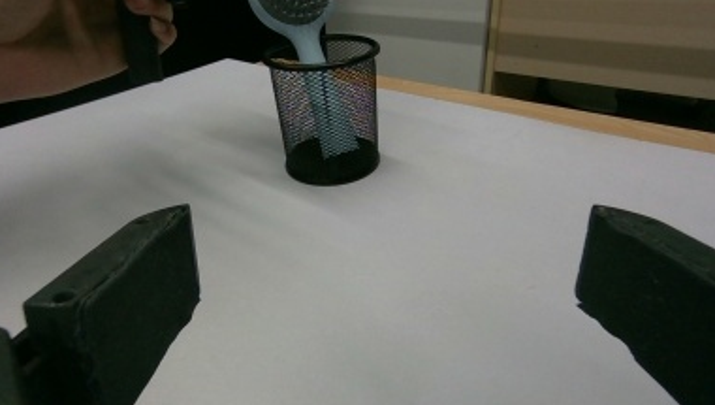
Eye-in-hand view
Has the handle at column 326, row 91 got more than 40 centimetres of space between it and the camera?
Nope
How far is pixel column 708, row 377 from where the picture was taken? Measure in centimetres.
Around 6.5 centimetres
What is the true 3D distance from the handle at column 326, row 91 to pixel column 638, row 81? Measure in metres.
Around 1.300 metres
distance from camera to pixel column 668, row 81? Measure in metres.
Around 1.171 metres
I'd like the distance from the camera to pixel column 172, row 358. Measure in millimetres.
Around 202 millimetres
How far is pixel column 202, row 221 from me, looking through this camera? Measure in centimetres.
Around 30.1 centimetres
